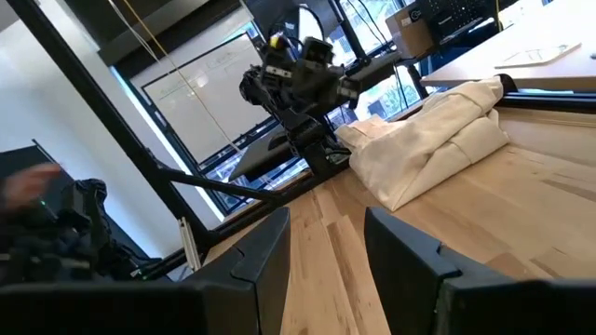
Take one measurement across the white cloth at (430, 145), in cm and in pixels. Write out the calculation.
Physical span ≈ 25.5 cm
Edge pixels: (356, 172), (497, 123)
Span in pixels = √((497 - 356)² + (172 - 123)²) = 149 px
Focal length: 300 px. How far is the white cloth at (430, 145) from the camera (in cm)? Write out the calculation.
Distance = focal length × physical span / span in pixels = 300 × 25.5 / 149 = 51.3 cm
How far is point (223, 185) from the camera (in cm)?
76.0
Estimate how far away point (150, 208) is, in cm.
314.8
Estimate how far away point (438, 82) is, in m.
1.053
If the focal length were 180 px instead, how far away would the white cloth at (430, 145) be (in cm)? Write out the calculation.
Distance = focal length × physical span / span in pixels = 180 × 25.5 / 149 = 30.8 cm
